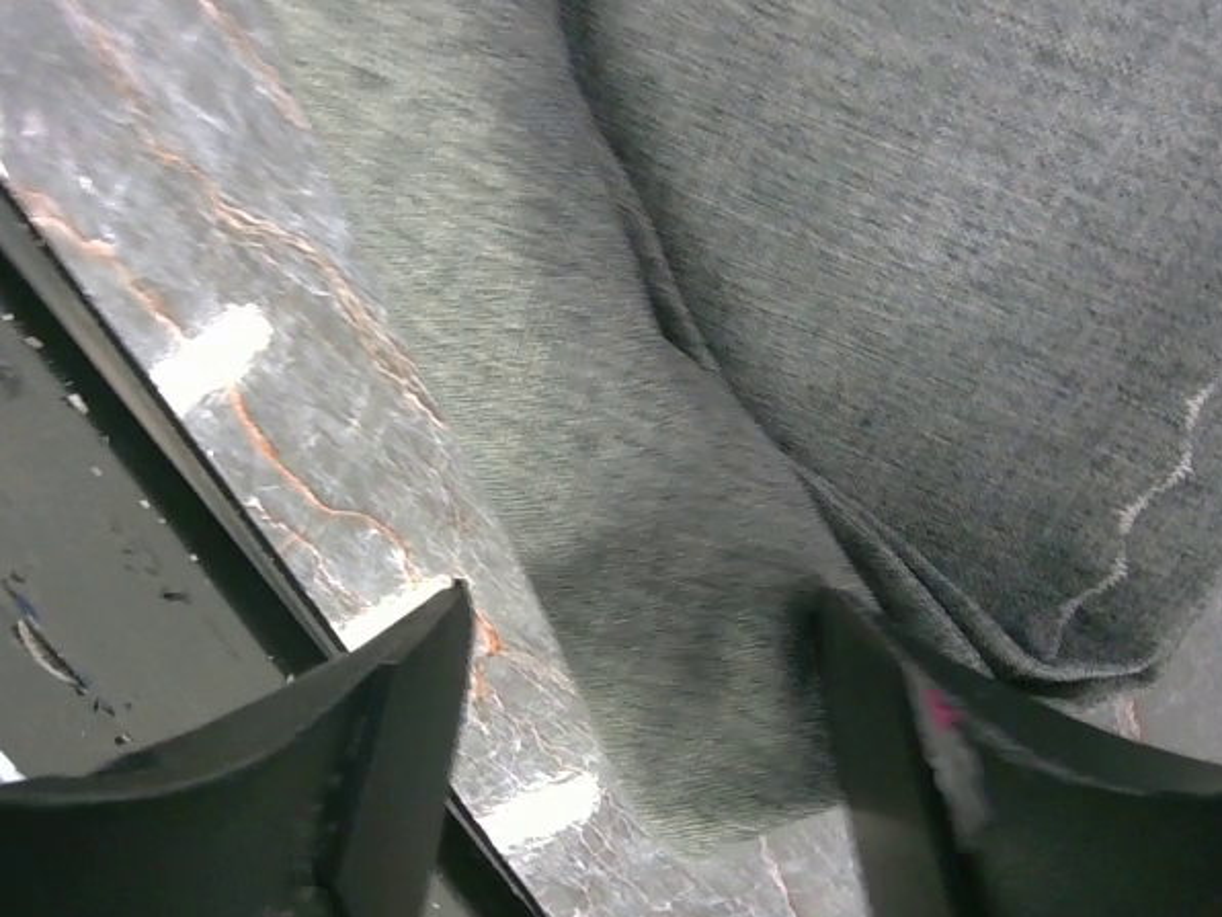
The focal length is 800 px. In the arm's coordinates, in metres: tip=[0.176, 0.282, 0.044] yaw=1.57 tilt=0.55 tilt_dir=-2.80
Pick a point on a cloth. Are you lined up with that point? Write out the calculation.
Cloth: pixel (899, 302)
Going straight down, the gripper lands at: (641, 606)
Error right in the picture ≈ 0.044 m
Error up in the picture ≈ 0.053 m
Picture right, in the arm's axes = (cos(yaw), sin(yaw)) = (cos(1.57), sin(1.57)) = (0.001, 1.000)
Picture up, in the arm's axes = (-sin(yaw), cos(yaw)) = (-1.000, 0.001)
Move = error right × picture right + error up × picture up = 0.044 × (0.001, 1.000) + 0.053 × (-1.000, 0.001) = (-0.053, 0.044) m
Goal = tip + move = (0.176, 0.282) + (-0.053, 0.044) = (0.123, 0.326) m
Distance to move = √((-0.053)² + 0.044²) = 0.069 m
Lined up (within 0.02 m)? 0.069 ≥ 0.02, so no
